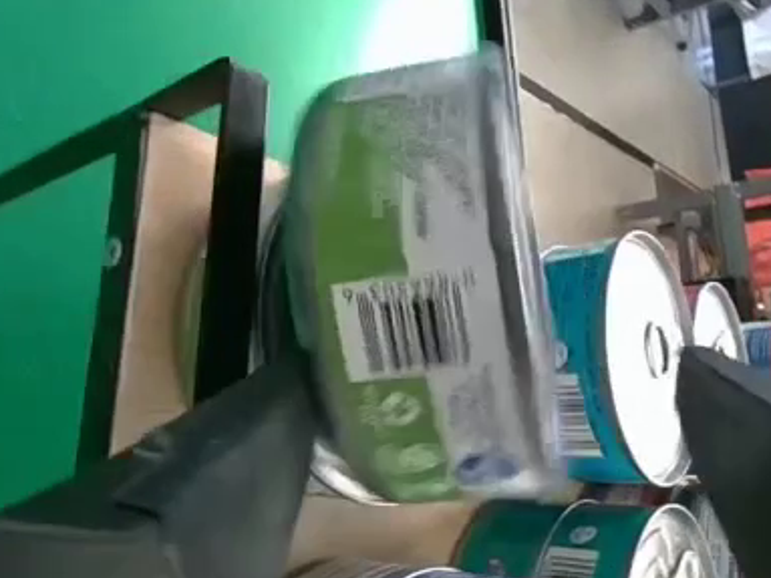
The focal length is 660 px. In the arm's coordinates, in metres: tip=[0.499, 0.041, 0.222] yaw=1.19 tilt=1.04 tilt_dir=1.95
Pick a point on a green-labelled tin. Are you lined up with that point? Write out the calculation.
Green-labelled tin: at (568, 552)
Where the gripper would land if lowered vertically: (16, 426)
Error right in the image ≈ 0.097 m
Error up in the image ≈ -0.039 m
Image right, in the arm's axes = (cos(yaw), sin(yaw)) = (cos(1.19), sin(1.19)) = (0.372, 0.928)
Image up, in the arm's axes = (-sin(yaw), cos(yaw)) = (-0.928, 0.372)
Move = error right · image right + error up · image up = 0.097 · (0.372, 0.928) + (-0.039) · (-0.928, 0.372) = (0.072, 0.076) m
Goal = tip + move = (0.499, 0.041) + (0.072, 0.076) = (0.571, 0.117) m
Length of the move = √(0.072² + 0.076²) = 0.105 m
Lined up (within 0.02 m)? 0.105 ≥ 0.02, so no
